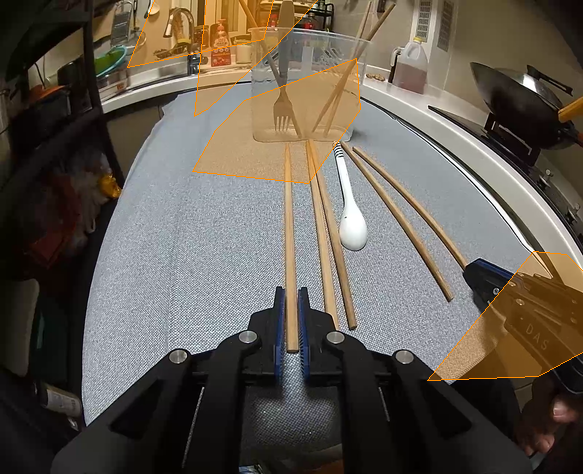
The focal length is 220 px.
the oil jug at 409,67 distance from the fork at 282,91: 745mm
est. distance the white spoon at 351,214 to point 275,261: 69mm
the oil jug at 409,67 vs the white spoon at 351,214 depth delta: 412mm
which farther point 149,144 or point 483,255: Point 149,144
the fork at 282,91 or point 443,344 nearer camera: Point 443,344
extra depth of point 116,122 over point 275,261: 376mm
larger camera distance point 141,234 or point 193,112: Point 193,112
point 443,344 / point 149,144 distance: 432mm
